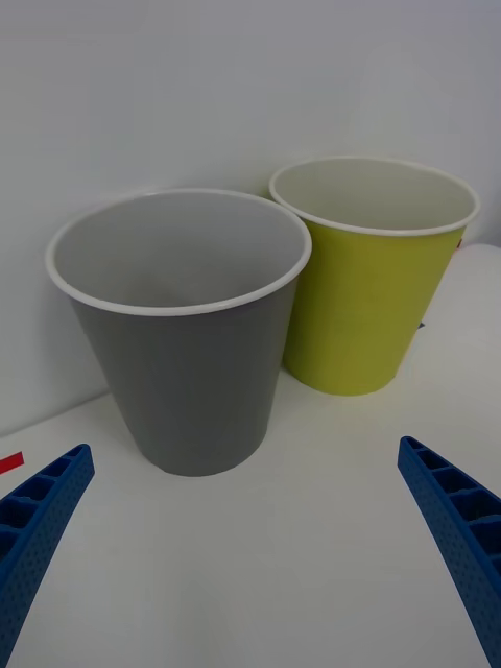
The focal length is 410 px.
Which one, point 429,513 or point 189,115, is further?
point 189,115

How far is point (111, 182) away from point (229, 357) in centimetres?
20.7

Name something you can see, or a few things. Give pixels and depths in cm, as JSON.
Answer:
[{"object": "light green bin", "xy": [361, 304], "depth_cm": 40.2}, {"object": "gray bin", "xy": [198, 365], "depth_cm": 30.0}]

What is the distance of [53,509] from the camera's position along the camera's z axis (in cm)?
10.9

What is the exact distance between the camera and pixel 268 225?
0.389 meters

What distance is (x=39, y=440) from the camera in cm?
44.9

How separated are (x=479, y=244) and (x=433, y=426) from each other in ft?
1.683

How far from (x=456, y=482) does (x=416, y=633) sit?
282 millimetres

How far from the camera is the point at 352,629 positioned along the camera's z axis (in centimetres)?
31.4

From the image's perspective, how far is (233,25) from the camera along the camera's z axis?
14.25 inches

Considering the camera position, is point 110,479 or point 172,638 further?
point 110,479

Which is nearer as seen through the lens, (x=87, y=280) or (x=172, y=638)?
(x=172, y=638)

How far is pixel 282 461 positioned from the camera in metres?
0.432

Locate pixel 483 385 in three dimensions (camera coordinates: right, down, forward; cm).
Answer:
(29.7, 6.3, 51.5)

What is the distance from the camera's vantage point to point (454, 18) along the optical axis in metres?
0.483

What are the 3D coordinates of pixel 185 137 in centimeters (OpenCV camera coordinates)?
(-6.1, -19.1, 39.2)

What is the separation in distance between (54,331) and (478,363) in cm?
52.5

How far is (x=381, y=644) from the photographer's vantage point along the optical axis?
30.7 cm
